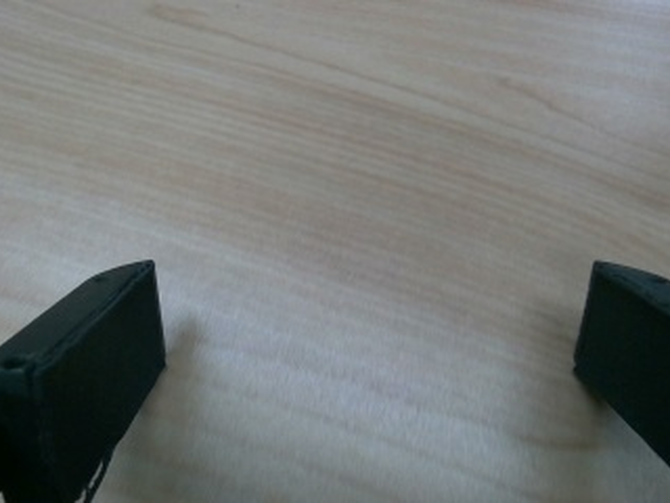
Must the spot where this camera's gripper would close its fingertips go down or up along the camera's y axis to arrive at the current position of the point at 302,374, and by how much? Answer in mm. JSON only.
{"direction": "down", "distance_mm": 20}

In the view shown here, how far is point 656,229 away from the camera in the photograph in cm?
11.4

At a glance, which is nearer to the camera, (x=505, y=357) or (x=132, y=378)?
(x=132, y=378)

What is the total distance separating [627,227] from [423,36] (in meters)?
0.08

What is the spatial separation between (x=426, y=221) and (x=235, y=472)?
7.1cm

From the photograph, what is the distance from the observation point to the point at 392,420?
9.3 cm

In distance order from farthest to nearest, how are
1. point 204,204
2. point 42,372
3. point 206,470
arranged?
point 204,204 → point 206,470 → point 42,372

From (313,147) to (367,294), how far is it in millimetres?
45

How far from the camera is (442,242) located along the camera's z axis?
11.2 centimetres

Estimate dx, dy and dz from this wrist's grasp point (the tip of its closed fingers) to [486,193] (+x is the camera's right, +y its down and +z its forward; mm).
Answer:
(32, -21, 6)

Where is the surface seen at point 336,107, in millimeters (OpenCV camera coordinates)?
(0, -41, 131)

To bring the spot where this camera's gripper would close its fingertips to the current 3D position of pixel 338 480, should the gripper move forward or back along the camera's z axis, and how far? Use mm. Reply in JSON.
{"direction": "back", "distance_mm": 25}

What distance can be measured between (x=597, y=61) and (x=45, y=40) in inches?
6.89

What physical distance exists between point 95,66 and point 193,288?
8.4 cm

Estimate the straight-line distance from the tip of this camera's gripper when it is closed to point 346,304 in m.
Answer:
0.01

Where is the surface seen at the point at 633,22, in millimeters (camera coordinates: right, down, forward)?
(98, -76, 150)

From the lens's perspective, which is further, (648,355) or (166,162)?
(166,162)

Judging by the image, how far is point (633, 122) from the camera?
13.0 centimetres

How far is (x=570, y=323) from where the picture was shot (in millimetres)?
103

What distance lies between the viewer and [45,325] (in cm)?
6.2

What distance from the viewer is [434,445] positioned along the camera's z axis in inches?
3.57

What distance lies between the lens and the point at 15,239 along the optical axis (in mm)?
110

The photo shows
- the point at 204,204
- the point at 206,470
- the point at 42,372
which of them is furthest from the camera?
the point at 204,204

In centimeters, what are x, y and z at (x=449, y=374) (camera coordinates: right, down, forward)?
(2.4, 2.6, 9.7)

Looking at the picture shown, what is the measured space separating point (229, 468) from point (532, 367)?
2.60 inches

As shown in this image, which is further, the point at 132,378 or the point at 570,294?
the point at 570,294

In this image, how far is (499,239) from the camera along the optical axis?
0.367ft
